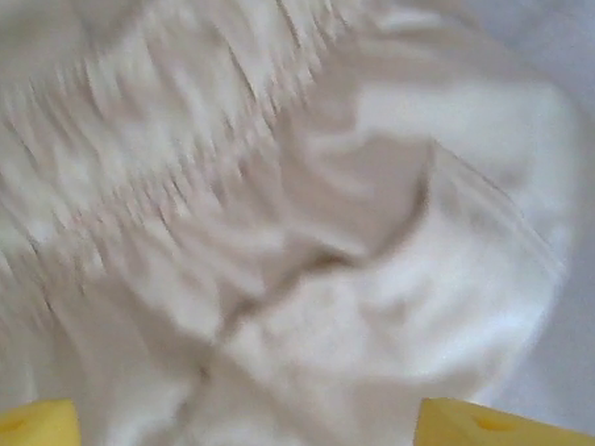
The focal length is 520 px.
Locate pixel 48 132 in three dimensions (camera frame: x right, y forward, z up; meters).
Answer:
(-0.080, 0.159, 0.029)

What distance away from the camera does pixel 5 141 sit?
0.155 meters

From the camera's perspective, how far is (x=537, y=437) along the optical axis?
0.077 meters

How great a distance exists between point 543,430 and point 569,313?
215 millimetres

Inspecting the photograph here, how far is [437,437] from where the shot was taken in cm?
8.5

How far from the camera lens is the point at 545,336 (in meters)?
0.264

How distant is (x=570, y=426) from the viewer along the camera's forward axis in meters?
0.280

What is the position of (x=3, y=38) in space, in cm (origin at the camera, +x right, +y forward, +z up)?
(-9.1, 15.1, 5.7)

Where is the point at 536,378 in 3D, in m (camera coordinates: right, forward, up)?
(0.117, 0.265, -0.077)

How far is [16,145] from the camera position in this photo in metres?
0.156

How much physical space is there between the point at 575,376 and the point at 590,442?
0.231 metres

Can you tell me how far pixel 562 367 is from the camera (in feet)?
0.893

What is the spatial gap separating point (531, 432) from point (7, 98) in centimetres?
16.2

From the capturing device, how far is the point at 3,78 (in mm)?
153

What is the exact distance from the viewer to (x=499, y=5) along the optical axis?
227 mm
